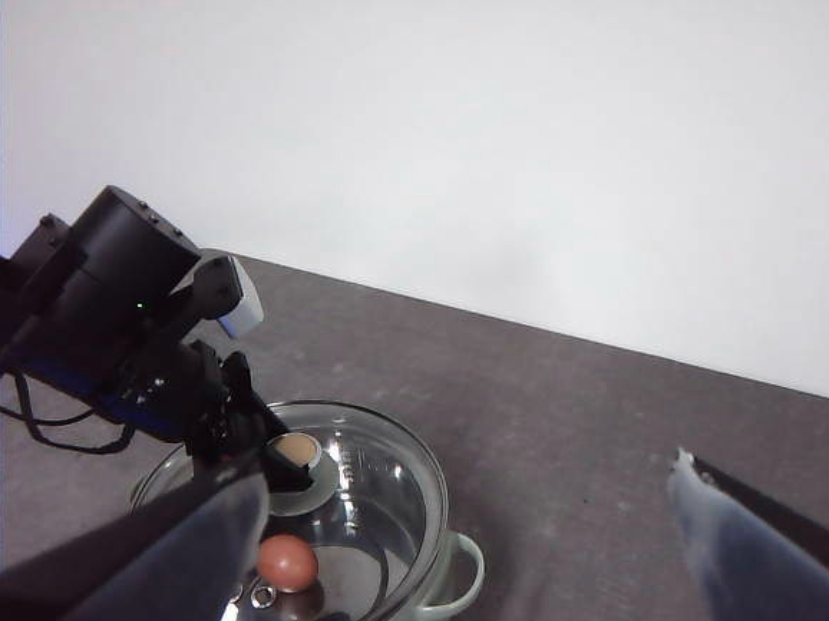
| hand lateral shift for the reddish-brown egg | left 0.147 m |
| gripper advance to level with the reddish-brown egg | 0.313 m |
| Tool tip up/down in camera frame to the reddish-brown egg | down |
